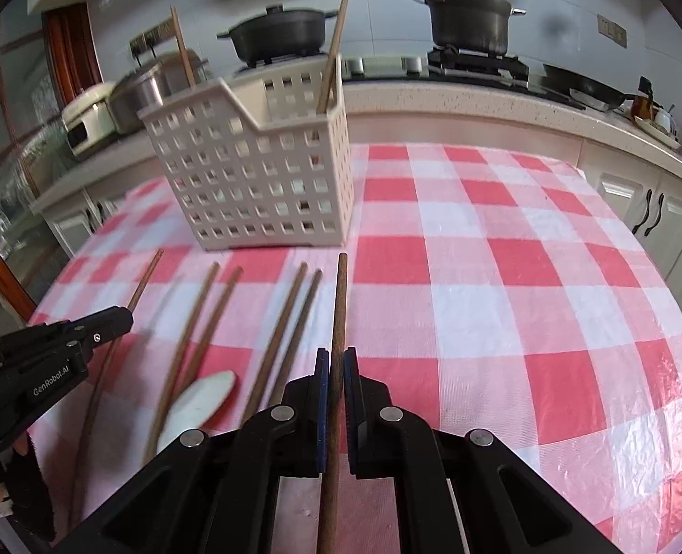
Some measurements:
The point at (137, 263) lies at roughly 10.5in from the camera.
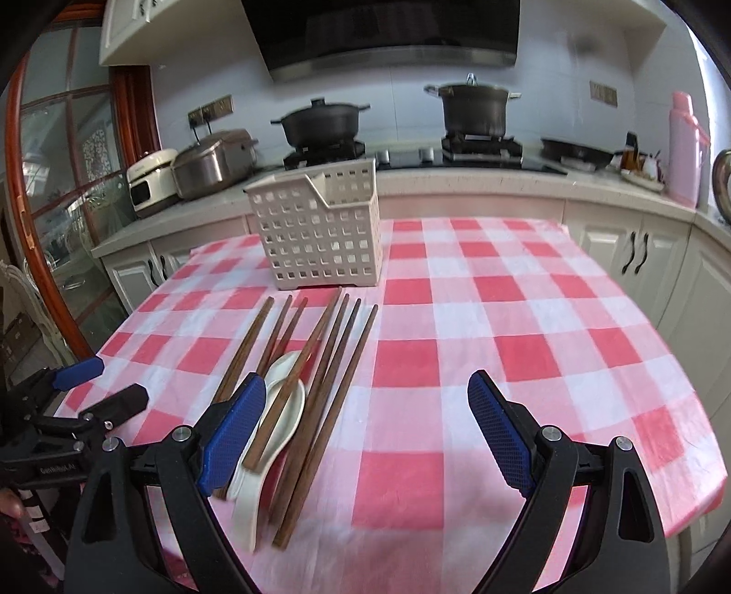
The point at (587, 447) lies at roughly 2.5in from the camera.
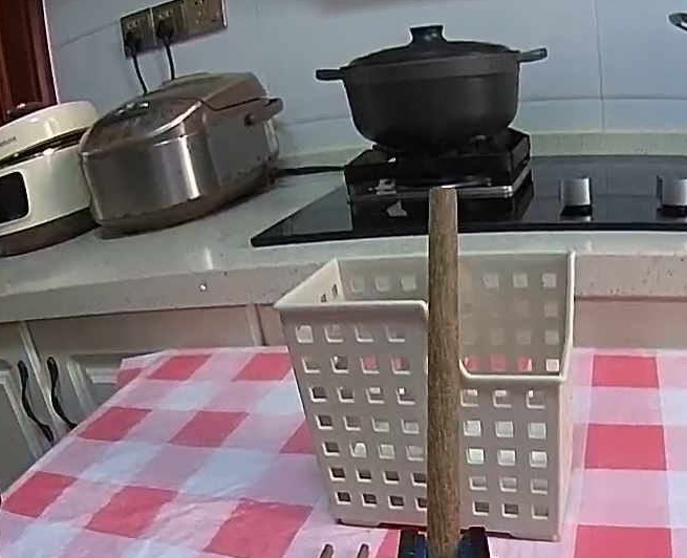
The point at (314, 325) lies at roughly 13.1in from the camera.
